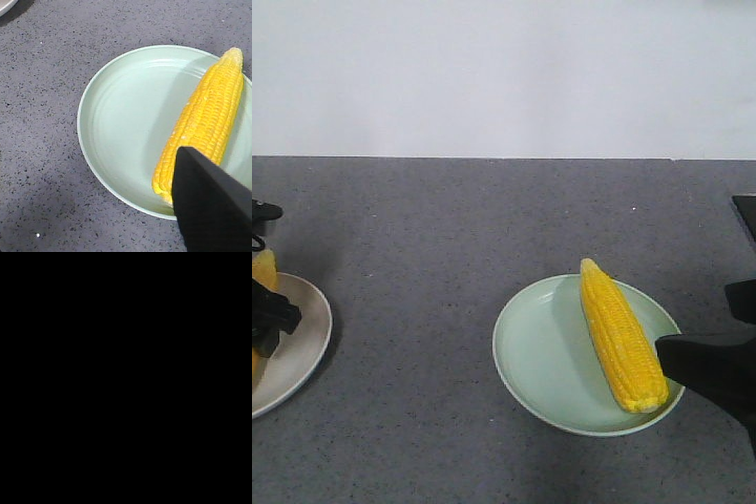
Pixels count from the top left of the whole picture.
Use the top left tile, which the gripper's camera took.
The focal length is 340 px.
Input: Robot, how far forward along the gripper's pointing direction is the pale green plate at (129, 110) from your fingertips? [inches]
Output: Roughly 9.4 in ahead of the tips.
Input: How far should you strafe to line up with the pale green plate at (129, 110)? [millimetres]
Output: Roughly 49 mm right for the pale green plate at (129, 110).
